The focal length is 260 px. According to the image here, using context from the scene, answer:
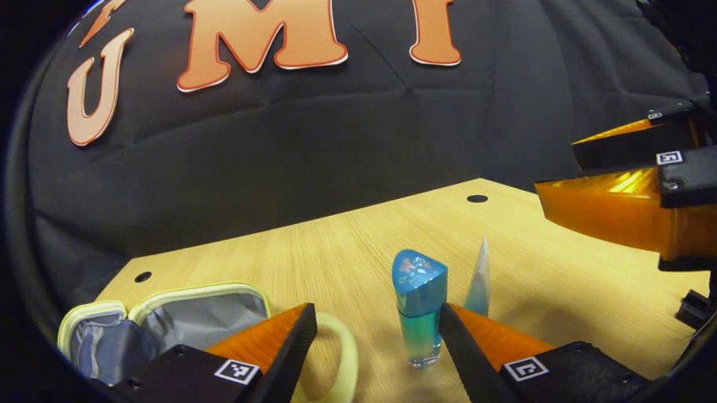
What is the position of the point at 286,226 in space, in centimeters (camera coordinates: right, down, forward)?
(-18.9, 7.5, 64.0)

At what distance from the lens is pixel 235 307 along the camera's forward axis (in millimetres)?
278

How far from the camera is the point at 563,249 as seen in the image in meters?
0.314

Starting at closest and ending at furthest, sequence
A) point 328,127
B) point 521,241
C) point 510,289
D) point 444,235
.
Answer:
1. point 510,289
2. point 521,241
3. point 444,235
4. point 328,127

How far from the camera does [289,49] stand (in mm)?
445

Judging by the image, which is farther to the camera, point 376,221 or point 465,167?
point 465,167

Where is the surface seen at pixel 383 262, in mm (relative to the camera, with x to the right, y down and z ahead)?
(41, 114, 400)

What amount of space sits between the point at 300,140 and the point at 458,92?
1.509 feet

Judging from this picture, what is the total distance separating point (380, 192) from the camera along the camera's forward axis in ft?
2.233

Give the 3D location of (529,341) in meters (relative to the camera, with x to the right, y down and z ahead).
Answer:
(0.077, 0.074, 0.077)

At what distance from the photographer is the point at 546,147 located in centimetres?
73.9

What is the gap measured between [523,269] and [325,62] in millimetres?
601

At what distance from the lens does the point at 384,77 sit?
0.542 m

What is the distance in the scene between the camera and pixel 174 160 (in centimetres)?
46.9

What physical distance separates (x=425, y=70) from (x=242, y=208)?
61.7 centimetres

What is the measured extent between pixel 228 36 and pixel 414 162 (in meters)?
0.607

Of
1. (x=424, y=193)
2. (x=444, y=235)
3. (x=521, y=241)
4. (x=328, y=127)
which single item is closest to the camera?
(x=521, y=241)

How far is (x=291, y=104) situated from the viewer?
510 mm

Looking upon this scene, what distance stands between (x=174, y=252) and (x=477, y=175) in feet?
3.179

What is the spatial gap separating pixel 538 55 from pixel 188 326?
1.199 m

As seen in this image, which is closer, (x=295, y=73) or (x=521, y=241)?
(x=521, y=241)

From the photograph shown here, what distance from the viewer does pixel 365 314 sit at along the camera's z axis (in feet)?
0.944
